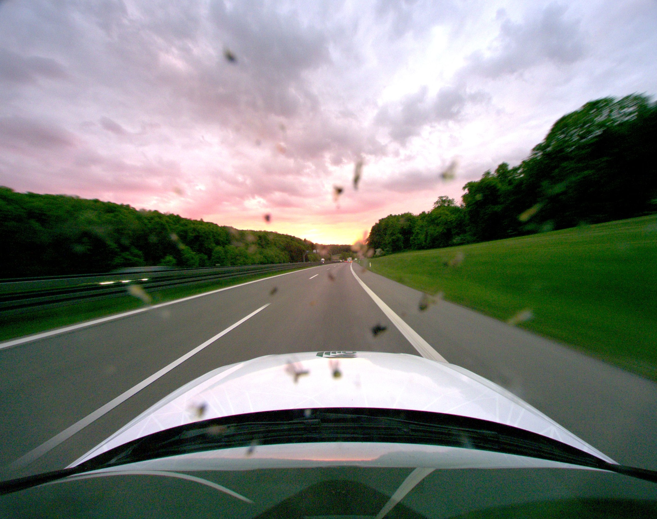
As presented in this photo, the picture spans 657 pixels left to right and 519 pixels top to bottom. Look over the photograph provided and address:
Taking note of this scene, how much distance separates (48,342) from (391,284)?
1397 centimetres

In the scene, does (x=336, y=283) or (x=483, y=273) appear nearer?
(x=483, y=273)

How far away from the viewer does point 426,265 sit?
64.6 feet

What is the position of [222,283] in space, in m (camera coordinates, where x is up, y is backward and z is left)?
(-1.65, -16.04, 7.20)

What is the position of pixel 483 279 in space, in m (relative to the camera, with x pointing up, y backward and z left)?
(-0.94, -10.68, -6.53)

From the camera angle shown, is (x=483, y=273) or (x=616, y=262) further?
(x=483, y=273)

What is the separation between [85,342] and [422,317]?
24.2 ft

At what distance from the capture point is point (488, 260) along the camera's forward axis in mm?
12713

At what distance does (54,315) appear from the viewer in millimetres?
6461

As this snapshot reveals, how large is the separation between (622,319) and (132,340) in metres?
9.26

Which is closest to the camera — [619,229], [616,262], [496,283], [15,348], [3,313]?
[15,348]

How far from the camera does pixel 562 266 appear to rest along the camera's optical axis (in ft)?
27.2

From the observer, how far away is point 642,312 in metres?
4.79

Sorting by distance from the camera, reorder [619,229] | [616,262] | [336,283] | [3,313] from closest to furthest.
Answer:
1. [3,313]
2. [616,262]
3. [336,283]
4. [619,229]

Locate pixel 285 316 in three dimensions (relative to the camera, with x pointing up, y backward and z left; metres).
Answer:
(-1.61, -6.80, 1.31)

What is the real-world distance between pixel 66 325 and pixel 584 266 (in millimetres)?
14565

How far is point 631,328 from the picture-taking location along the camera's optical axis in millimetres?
4563

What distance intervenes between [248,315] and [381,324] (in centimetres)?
377

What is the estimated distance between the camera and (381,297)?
10.1 m

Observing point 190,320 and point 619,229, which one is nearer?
point 190,320

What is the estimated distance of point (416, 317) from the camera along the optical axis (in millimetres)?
6461

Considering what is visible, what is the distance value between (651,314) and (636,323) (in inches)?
42.7

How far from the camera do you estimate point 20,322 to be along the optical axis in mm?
5934
